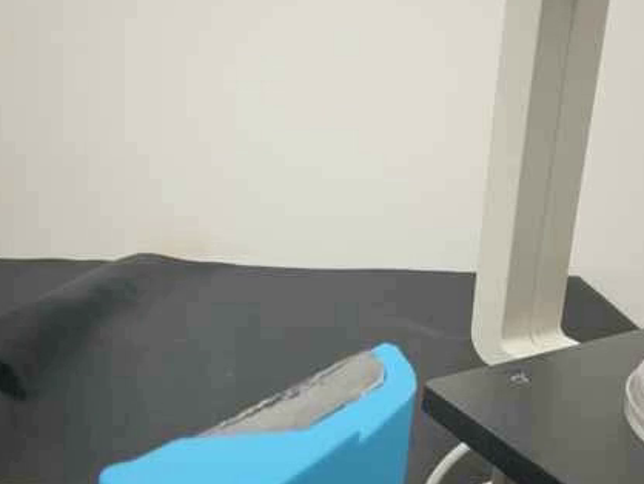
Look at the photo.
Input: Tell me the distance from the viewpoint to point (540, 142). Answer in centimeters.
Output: About 28.7 centimeters.
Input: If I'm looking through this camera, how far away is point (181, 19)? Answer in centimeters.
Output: About 83.7 centimeters.
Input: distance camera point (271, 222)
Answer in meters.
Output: About 0.891 meters.
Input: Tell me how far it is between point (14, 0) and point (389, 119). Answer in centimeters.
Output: About 48.5 centimeters.
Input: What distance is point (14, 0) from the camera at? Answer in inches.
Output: About 33.4 inches.
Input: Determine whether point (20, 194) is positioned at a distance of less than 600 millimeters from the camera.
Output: No.
